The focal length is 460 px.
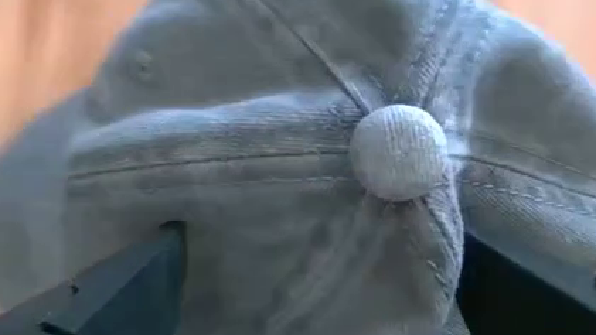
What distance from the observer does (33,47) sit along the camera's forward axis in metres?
0.276

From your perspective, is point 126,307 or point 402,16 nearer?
point 126,307

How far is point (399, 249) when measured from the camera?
0.289 ft

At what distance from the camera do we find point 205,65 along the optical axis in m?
0.105

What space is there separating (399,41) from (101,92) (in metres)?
0.074

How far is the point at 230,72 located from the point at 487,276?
0.068 meters

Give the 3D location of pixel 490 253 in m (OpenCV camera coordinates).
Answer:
(0.037, 0.016, 0.089)

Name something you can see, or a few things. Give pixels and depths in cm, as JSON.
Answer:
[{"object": "button", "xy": [398, 151], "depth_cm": 8.1}]

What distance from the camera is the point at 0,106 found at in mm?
275

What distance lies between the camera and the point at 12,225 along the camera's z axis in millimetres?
126

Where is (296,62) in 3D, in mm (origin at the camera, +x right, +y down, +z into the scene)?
(0, -22, 98)

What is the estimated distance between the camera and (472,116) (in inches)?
3.70

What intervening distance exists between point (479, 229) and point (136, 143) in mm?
75

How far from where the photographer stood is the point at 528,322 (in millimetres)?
78

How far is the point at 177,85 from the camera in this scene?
0.350 feet

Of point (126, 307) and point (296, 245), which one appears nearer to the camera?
point (126, 307)
